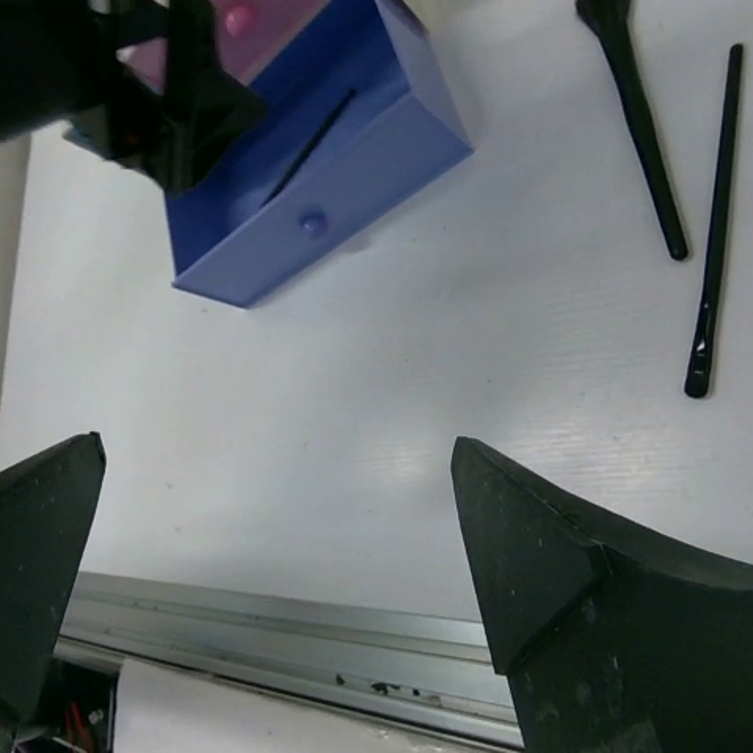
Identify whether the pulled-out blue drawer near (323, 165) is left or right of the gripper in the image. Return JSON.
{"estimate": "right"}
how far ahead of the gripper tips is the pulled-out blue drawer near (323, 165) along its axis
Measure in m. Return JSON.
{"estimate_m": 0.259}
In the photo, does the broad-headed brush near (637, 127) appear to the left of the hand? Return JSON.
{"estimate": false}
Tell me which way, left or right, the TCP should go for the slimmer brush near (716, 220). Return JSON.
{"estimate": "right"}
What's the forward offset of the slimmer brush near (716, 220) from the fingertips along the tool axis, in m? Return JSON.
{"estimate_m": 0.165}
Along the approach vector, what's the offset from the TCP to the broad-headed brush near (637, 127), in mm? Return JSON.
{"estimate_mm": 226}
